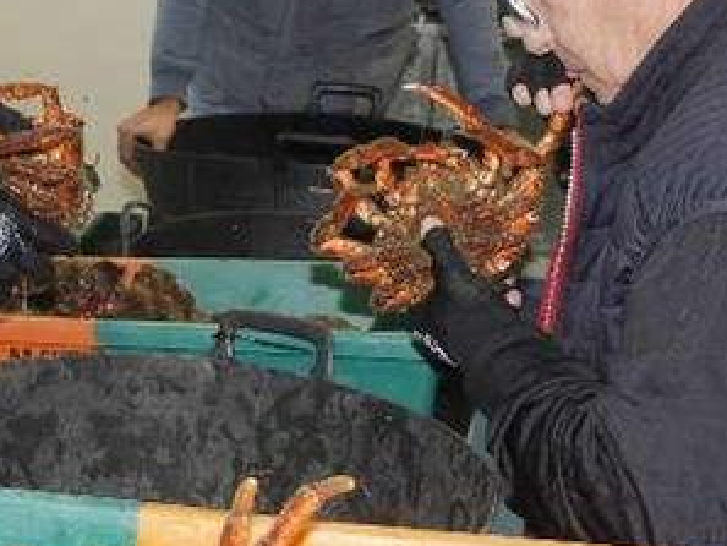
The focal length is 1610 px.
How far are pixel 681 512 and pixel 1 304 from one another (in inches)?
54.9

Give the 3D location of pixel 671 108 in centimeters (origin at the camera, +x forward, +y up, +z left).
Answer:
(140, 14, -26)

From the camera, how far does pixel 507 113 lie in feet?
12.2

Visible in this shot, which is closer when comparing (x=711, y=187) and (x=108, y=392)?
(x=711, y=187)

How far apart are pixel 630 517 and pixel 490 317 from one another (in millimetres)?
377

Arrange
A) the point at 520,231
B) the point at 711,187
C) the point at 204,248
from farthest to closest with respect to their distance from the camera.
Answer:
the point at 204,248
the point at 520,231
the point at 711,187

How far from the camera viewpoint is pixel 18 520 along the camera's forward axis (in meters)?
1.30

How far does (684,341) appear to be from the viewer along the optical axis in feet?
4.13

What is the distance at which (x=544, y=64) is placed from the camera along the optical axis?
2.31 m

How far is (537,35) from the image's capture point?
5.19 feet

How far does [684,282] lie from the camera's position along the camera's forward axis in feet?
4.16

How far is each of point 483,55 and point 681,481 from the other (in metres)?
2.57

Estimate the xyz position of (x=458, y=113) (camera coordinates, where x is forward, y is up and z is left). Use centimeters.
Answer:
(241, 24, -14)

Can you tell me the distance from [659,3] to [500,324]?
36 centimetres

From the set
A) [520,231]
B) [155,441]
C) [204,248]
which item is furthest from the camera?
[204,248]

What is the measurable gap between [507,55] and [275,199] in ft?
5.09

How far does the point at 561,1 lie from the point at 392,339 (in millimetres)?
743

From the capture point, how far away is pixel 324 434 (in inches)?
69.0

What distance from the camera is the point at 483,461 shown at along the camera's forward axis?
1.58 metres

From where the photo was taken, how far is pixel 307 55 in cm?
378

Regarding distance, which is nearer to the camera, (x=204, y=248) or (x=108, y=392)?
(x=108, y=392)

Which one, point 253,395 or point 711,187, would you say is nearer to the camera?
point 711,187

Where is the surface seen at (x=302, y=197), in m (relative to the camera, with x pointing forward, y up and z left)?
(2.92, 0.14, 0.11)
